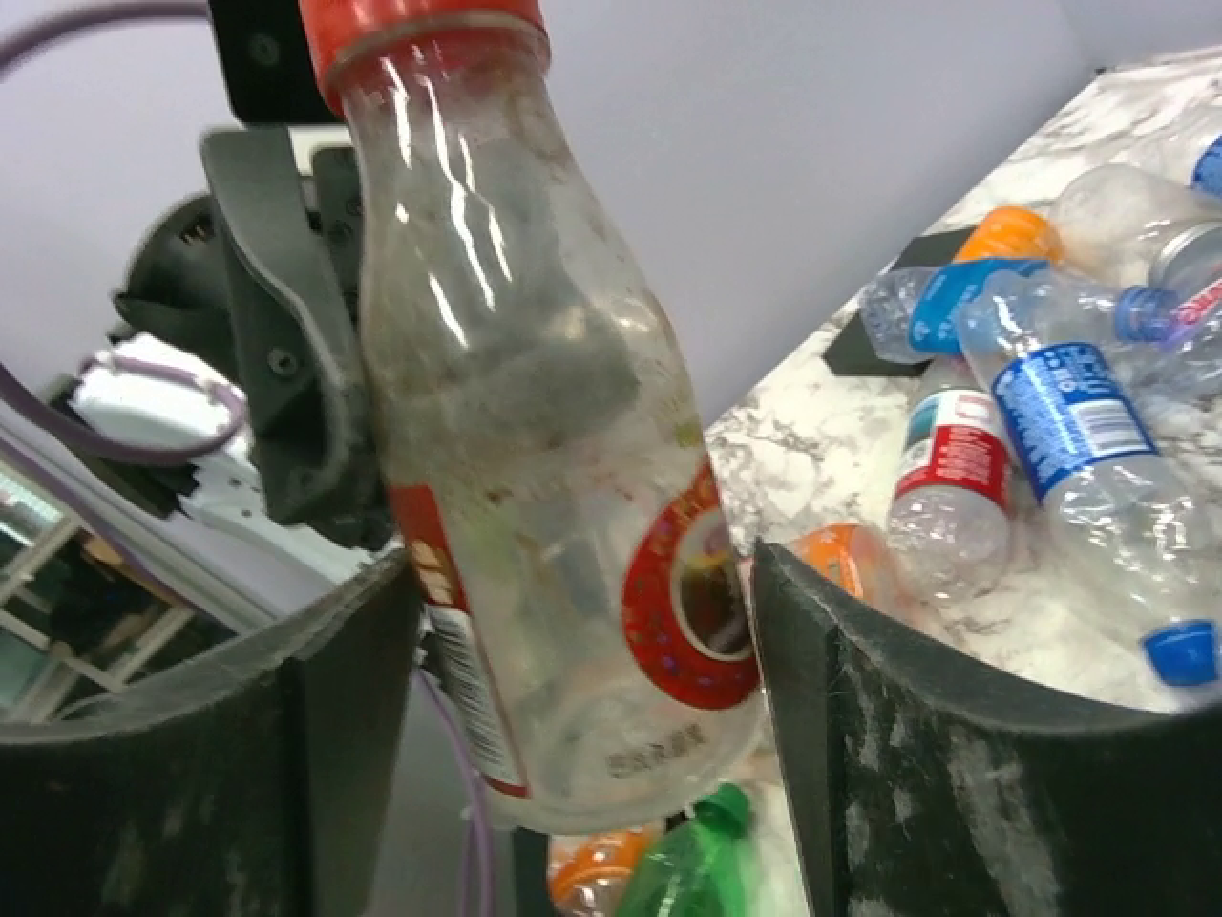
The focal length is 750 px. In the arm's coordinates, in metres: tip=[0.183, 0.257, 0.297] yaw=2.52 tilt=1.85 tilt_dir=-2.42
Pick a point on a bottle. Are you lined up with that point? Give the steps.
Bottle: at (548, 476)
Going straight down, the gripper lands at: (587, 562)
Gap right in the picture ≈ 0.014 m, ignoring height (the point only appears left of the landing spot because of the viewpoint)
Gap up in the picture ≈ -0.016 m, ignoring height (the point only appears above the landing spot because of the viewpoint)
Picture right, in the arm's axes = (cos(yaw), sin(yaw)) = (cos(2.52), sin(2.52)) = (-0.813, 0.582)
Picture up, in the arm's axes = (-sin(yaw), cos(yaw)) = (-0.582, -0.813)
Move = gap right * picture right + gap up * picture up = 0.014 * (-0.813, 0.582) + (-0.016) * (-0.582, -0.813) = (-0.002, 0.021) m
Goal = tip + move = (0.183, 0.257) + (-0.002, 0.021) = (0.181, 0.278) m
Length of the move = sqrt((-0.002)^2 + 0.021^2) = 0.021 m
Lined up (within 0.02 m)? 0.021 >= 0.02, so no
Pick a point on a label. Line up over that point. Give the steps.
Label: at (1072, 419)
Going straight down, the gripper lands at: (587, 562)
Gap right in the picture ≈ 0.135 m
Gap up in the picture ≈ 0.208 m
Picture right, in the arm's axes = (cos(yaw), sin(yaw)) = (cos(2.52), sin(2.52)) = (-0.813, 0.582)
Picture up, in the arm's axes = (-sin(yaw), cos(yaw)) = (-0.582, -0.813)
Move = gap right * picture right + gap up * picture up = 0.135 * (-0.813, 0.582) + 0.208 * (-0.582, -0.813) = (-0.231, -0.091) m
Goal = tip + move = (0.183, 0.257) + (-0.231, -0.091) = (-0.048, 0.166) m
Length of the move = sqrt((-0.231)^2 + (-0.091)^2) = 0.248 m
Lined up already (within 0.02 m)? 0.248 >= 0.02, so no
